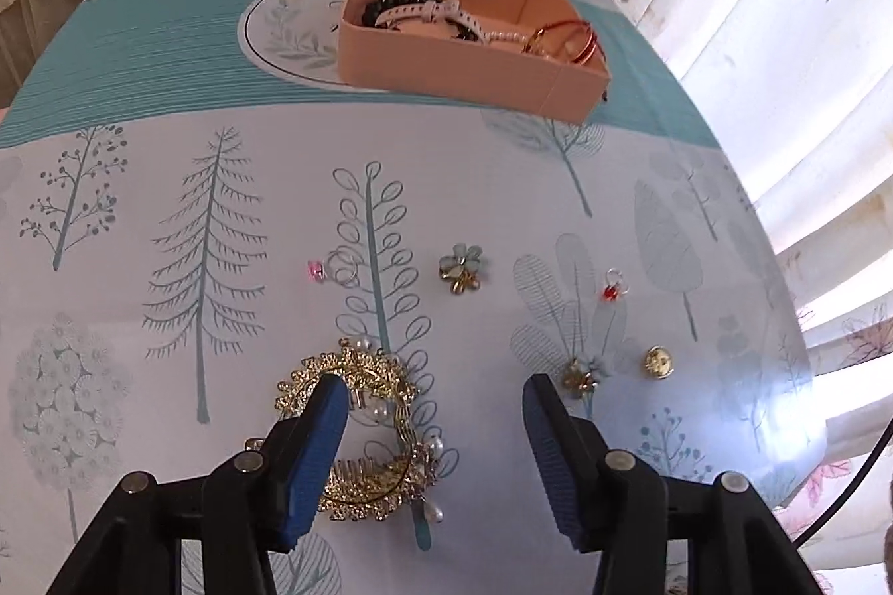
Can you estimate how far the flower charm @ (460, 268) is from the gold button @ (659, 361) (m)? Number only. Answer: 0.123
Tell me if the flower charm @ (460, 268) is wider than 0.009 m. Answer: yes
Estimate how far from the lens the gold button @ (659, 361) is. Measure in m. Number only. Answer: 0.198
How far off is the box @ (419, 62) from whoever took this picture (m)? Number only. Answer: 0.226
